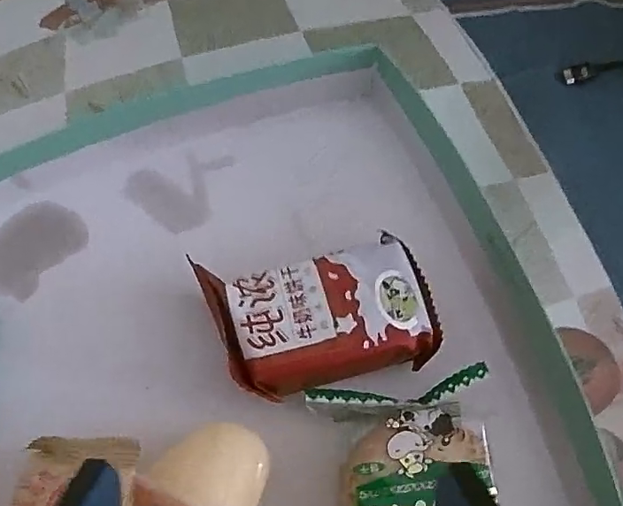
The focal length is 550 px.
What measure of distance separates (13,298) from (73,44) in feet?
0.55

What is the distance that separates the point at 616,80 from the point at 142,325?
29.2cm

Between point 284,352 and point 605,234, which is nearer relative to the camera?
point 284,352

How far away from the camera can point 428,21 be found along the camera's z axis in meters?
0.29

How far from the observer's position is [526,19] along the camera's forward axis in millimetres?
300

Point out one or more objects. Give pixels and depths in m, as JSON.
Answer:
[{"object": "green-edged bun", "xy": [403, 485], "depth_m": 0.154}, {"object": "pale cup snack", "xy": [214, 478], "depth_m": 0.140}, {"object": "checked tablecloth", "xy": [226, 25], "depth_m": 0.290}, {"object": "shallow teal-rimmed tray", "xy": [442, 147], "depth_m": 0.214}, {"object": "red biscuit packet", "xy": [315, 318], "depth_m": 0.175}]

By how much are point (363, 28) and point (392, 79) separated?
0.235 feet

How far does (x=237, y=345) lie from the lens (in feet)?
0.56

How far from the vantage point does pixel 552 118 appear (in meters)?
0.26

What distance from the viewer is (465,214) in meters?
0.21

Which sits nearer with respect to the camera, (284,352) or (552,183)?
(284,352)

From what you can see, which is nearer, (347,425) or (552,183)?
(347,425)

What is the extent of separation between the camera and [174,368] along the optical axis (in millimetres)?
192

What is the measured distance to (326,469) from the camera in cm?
17.5

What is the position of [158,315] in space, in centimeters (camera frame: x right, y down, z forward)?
(-5.9, 2.3, 20.2)

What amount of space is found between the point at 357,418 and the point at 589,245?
13.2 centimetres

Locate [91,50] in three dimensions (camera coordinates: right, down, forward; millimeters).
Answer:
(-125, -122, 284)

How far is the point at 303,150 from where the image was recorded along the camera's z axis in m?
0.24
